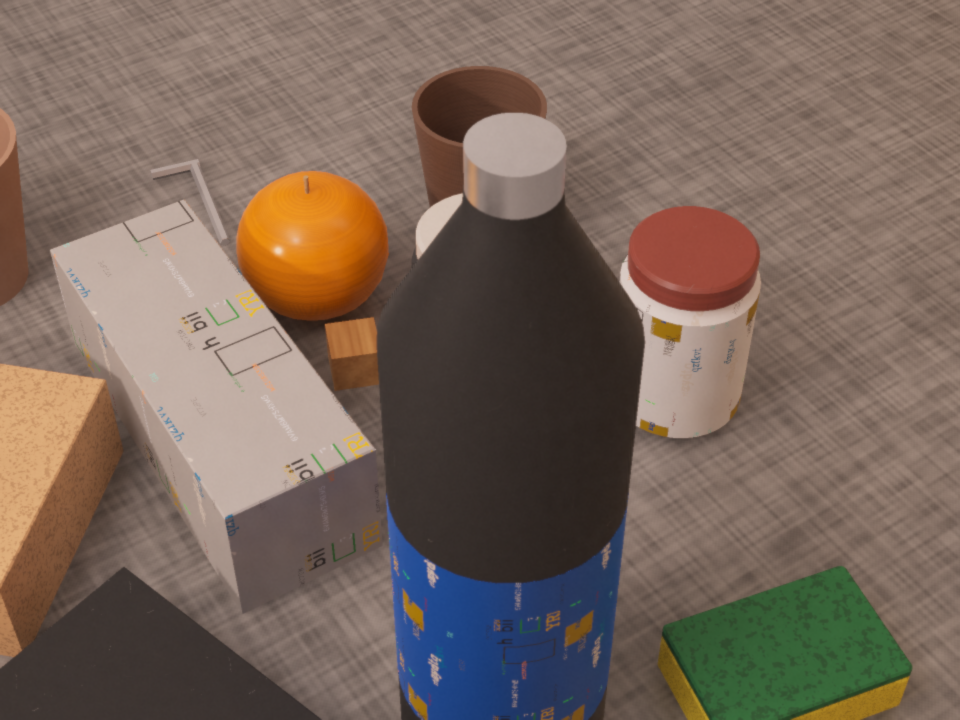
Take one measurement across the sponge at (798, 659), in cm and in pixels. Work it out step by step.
True span ≈ 9.6 cm
Endpoints: (677, 700), (887, 629)
Span in pixels = √((887 − 677)² + (700 − 629)²) = 222 px
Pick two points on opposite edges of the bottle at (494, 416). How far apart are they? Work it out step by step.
True span ≈ 8.4 cm
Endpoints: (381, 416), (636, 416)
Span in pixels = 636 − 381 = 255 px
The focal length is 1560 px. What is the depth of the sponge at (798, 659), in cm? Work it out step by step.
Depth = focal length × true span / span in pixels = 1560 × 9.6 / 222 = 67.5 cm
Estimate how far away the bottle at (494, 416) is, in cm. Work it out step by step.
Depth = focal length × true span / span in pixels = 1560 × 8.4 / 255 = 51.4 cm
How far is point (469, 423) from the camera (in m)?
0.481
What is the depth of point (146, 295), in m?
0.756
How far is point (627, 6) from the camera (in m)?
1.055
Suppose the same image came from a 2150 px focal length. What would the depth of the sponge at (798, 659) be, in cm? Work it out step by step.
Depth = focal length × true span / span in pixels = 2150 × 9.6 / 222 = 93.0 cm
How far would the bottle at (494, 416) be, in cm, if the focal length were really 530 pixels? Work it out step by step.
Depth = focal length × true span / span in pixels = 530 × 8.4 / 255 = 17.5 cm
